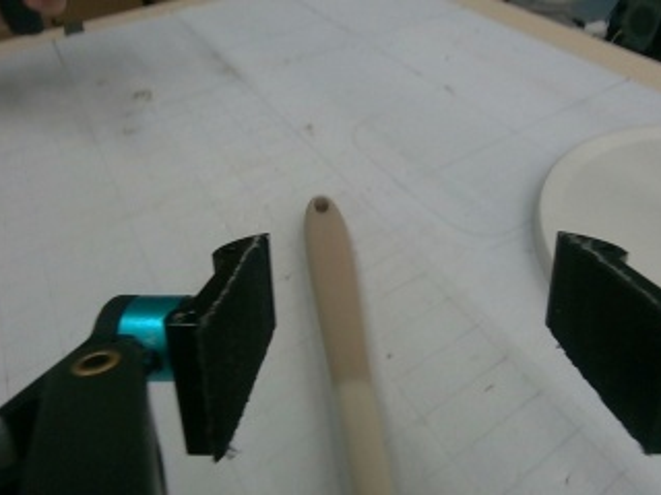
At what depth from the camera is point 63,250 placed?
26.4cm

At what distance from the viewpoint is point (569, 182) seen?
0.25m

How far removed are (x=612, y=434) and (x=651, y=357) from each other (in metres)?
0.12

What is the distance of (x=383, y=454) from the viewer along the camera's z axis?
6.51 inches

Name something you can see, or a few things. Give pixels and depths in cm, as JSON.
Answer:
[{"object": "handle", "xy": [341, 300], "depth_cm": 21.5}]

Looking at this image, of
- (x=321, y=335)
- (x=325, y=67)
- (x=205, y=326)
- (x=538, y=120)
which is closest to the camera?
(x=205, y=326)

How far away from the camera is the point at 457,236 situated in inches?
9.41

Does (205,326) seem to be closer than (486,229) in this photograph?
Yes

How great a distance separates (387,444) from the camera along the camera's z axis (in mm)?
169

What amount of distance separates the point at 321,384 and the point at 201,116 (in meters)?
0.25

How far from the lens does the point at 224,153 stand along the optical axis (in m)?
0.32

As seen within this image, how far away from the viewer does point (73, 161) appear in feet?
1.07

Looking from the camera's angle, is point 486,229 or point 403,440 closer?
point 403,440

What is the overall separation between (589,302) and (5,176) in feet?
1.20

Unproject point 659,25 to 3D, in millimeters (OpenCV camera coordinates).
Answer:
(976, -659, 1248)

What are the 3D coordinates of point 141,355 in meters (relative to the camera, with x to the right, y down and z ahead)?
(-0.028, 0.016, 0.068)

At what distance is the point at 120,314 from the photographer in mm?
78

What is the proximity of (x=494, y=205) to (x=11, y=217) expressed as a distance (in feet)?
0.96
